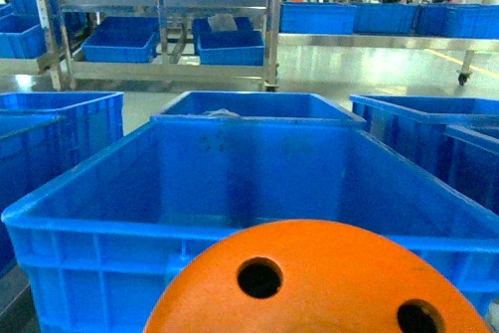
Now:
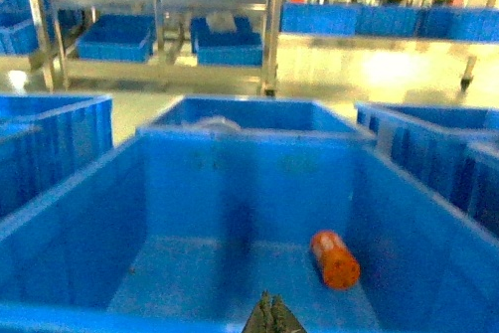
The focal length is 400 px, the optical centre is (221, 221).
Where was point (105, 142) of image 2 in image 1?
[117, 133]
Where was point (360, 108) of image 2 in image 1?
[354, 99]
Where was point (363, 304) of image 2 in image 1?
hidden
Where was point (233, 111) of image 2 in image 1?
[235, 104]
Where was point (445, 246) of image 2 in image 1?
[415, 197]
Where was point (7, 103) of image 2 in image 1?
[25, 100]
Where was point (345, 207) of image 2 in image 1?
[338, 183]
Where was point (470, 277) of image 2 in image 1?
[431, 218]
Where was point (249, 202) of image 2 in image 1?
[252, 180]
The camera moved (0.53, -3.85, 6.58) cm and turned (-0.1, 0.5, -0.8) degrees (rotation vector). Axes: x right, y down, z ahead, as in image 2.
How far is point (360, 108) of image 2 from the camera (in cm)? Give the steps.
Match in image 1: (354, 99)
Lens distortion: small
Without the rotation = (354, 99) rotated by (0.1, -0.5, 0.8) degrees = (352, 100)
Parallax in x = 352 − 360 = -8 px, too small to triangulate
Depth by eye ≈ 92.5 cm
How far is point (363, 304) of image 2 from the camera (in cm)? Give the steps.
Match in image 1: hidden, so can't triangulate
Depth by eye ≈ 45.5 cm
